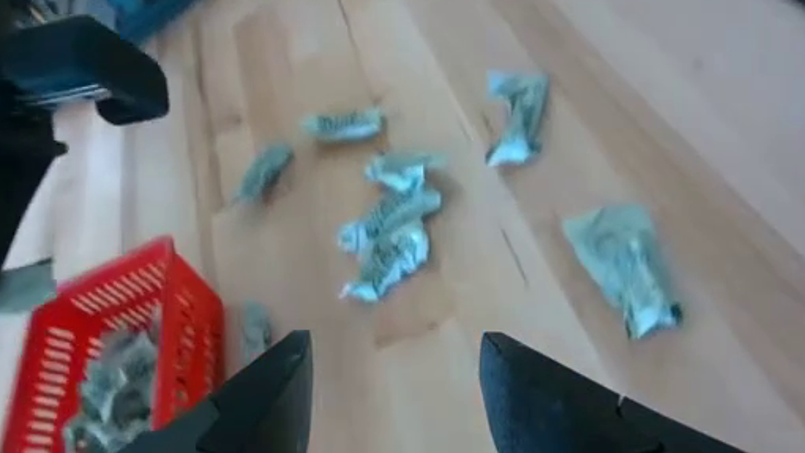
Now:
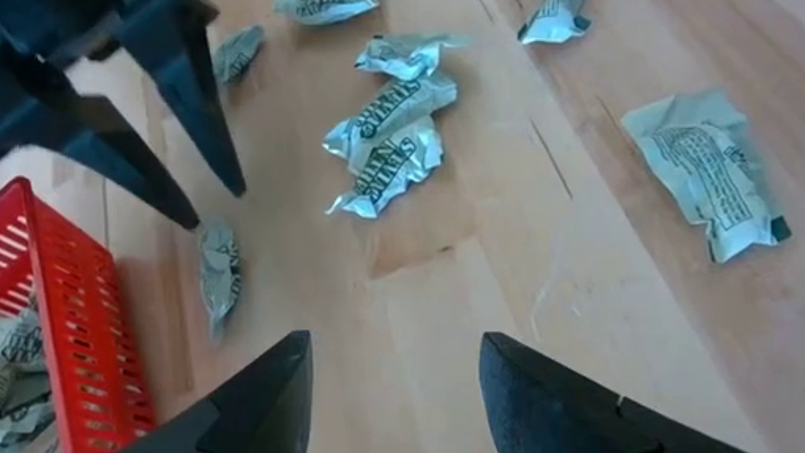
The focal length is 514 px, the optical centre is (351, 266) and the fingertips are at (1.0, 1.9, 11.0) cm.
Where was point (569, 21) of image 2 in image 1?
[524, 145]
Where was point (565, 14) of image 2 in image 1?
[522, 140]
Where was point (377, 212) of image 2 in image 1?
[378, 297]
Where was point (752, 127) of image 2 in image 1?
[657, 231]
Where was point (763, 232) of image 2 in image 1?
[662, 316]
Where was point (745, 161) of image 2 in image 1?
[651, 260]
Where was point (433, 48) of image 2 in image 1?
[420, 166]
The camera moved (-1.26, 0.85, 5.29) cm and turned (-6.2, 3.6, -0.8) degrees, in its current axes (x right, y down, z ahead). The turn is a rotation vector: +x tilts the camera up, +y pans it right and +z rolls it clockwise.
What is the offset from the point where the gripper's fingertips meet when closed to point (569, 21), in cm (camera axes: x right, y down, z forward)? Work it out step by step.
Match in image 1: (524, 145)
Lens distortion: small
Without the rotation = (524, 145) rotated by (6.2, -3.6, 0.8) degrees = (496, 90)
Parallax in x = 496 - 569 = -73 px
Pixels from centre = 496 - 351 = 145 px
Depth = (focal length * move right - pixels from centre * move ahead) / parallax = (514 * (-1.26) - 145 * 5.29) / (-73) = (-647.64 - 767.05) / (-73) = -1414.69 / (-73) = 19.4 cm
Right of the camera = (x - centre x) * depth / focal length = (569 - 351) * 19.4 / 514 = 8.2 cm
Down from the camera = (y - centre y) * depth / focal length = (21 - 266) * 19.4 / 514 = -9.2 cm
Offset = (right, down, depth) - fingertips = (8.2, -9.2, 19.4) - (1.0, 1.9, 11.0) = (7.2, -11.1, 8.4) cm
Between the fingers? no
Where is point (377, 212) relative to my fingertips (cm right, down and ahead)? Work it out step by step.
Match in image 1: (378, 297)
Lens distortion: small
Without the rotation = (378, 297) rotated by (6.2, -3.6, 0.8) degrees = (346, 241)
Parallax in x = 346 - 377 = -31 px
Pixels from centre = 346 - 351 = -5 px
Depth = (focal length * move right - pixels from centre * move ahead) / parallax = (514 * (-1.26) - (-5) * 5.29) / (-31) = (-647.64 - (-26.45)) / (-31) = -621.19 / (-31) = 20.0 cm
Right of the camera = (x - centre x) * depth / focal length = (377 - 351) * 20.0 / 514 = 1.0 cm
Down from the camera = (y - centre y) * depth / focal length = (212 - 266) * 20.0 / 514 = -2.1 cm
Offset = (right, down, depth) - fingertips = (1.0, -2.1, 20.0) - (1.0, 1.9, 11.0) = (0.0, -4.0, 9.0) cm
Between the fingers? no
